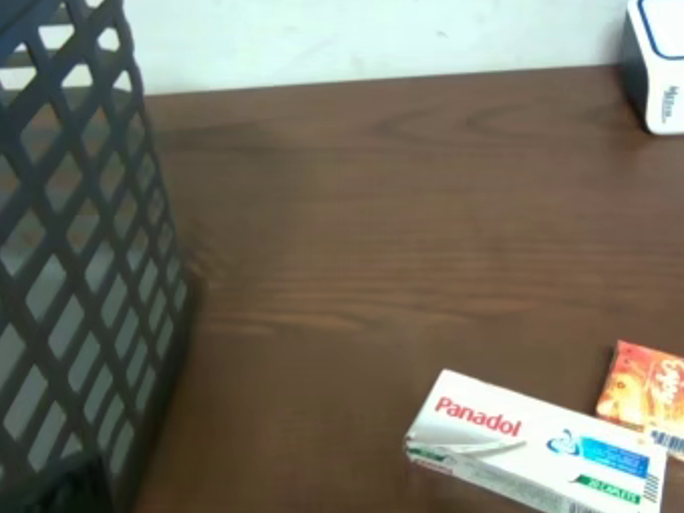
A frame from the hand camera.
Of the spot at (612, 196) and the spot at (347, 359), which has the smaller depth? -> The spot at (347, 359)
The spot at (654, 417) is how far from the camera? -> 32.9 centimetres
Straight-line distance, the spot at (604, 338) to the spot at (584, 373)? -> 3.1 centimetres
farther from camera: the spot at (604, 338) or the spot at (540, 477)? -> The spot at (604, 338)
